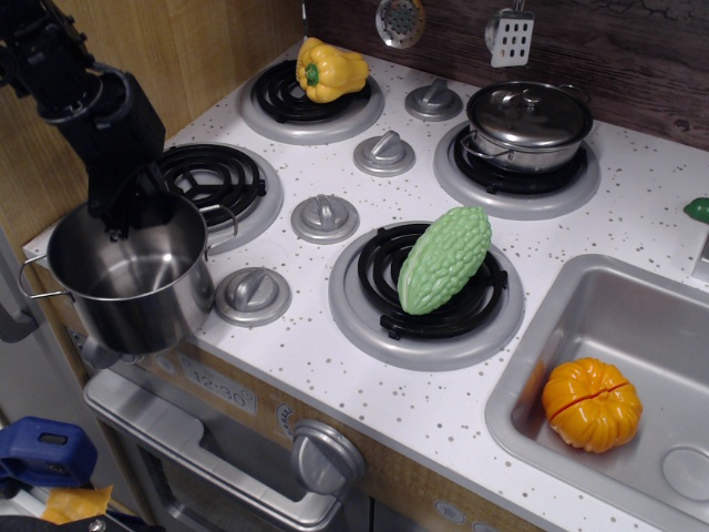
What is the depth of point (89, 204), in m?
0.39
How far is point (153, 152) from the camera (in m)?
0.40
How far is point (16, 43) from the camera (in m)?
0.36
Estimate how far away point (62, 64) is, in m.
0.35
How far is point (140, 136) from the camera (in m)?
0.39
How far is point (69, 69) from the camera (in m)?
0.36
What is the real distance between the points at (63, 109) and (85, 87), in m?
0.02
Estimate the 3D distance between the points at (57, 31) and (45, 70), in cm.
2.3
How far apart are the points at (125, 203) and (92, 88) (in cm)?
7.2
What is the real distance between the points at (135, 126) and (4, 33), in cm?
8.0
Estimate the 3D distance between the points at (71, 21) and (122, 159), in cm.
8.0
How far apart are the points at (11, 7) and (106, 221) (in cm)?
13.0
